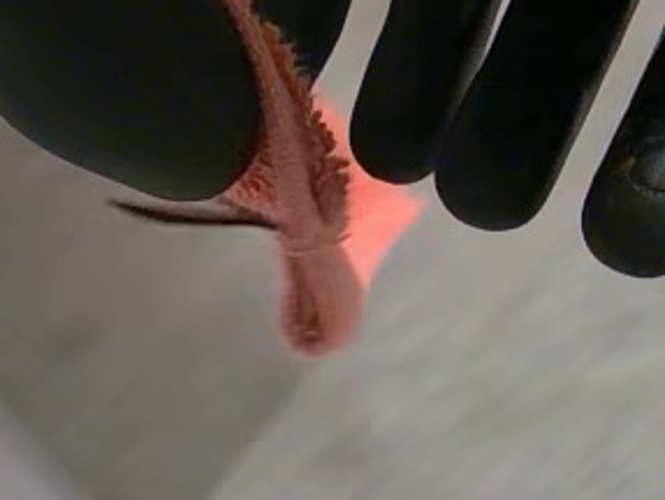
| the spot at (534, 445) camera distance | 593 mm |
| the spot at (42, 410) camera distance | 622 mm |
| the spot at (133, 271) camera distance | 615 mm |
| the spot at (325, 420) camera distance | 605 mm |
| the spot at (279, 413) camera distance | 608 mm |
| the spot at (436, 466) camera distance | 599 mm |
